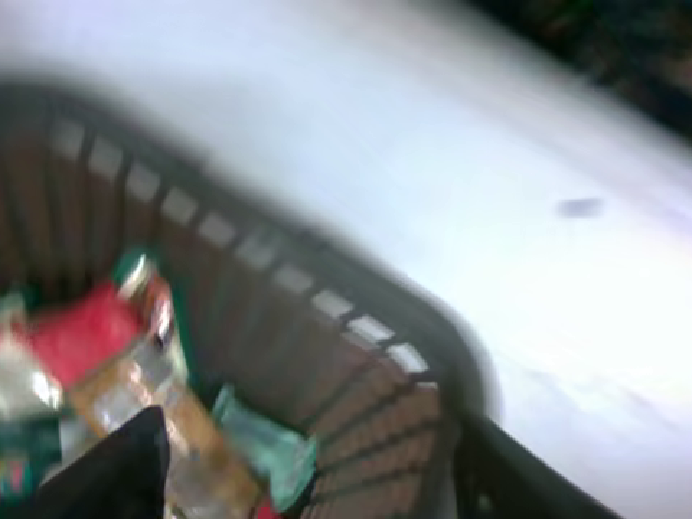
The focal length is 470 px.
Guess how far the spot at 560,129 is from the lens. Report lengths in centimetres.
36.8 centimetres
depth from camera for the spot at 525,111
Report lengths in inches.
14.6 inches
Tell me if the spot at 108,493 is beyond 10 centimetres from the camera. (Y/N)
N
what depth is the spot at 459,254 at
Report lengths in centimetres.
48.1 centimetres
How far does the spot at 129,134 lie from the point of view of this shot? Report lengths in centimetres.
33.9 centimetres
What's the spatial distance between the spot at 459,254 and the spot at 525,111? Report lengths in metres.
0.157 metres
